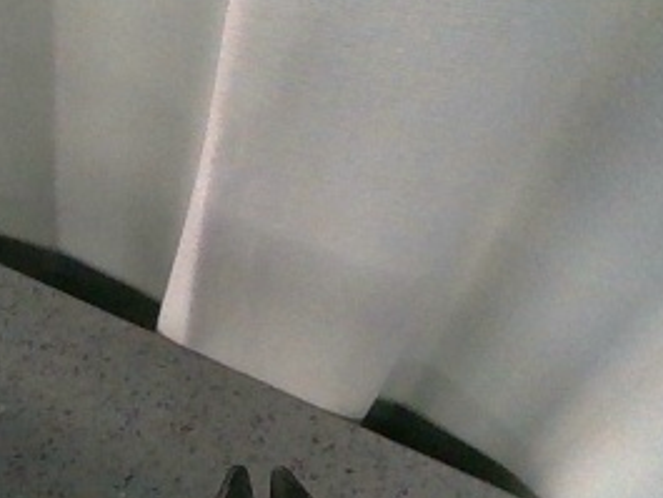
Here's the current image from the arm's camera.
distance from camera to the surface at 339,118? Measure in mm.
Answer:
It's 270 mm away.
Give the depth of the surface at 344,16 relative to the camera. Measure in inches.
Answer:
9.5 in or so.
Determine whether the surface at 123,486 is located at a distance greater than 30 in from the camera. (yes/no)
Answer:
no
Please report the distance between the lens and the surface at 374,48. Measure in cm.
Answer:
Its depth is about 24.7 cm.
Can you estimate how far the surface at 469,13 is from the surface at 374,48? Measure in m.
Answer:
Roughly 0.024 m.
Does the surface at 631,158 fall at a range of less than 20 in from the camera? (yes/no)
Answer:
yes
